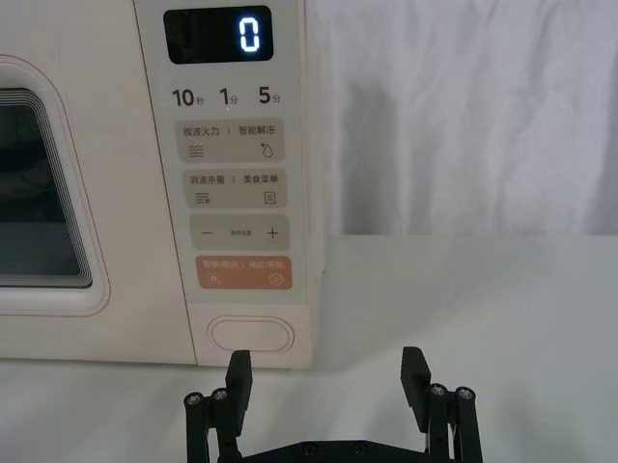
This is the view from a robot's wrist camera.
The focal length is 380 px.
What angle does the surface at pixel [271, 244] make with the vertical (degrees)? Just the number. 1
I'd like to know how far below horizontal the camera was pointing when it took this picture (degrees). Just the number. 23
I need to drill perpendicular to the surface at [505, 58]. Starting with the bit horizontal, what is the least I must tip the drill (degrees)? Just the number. 1
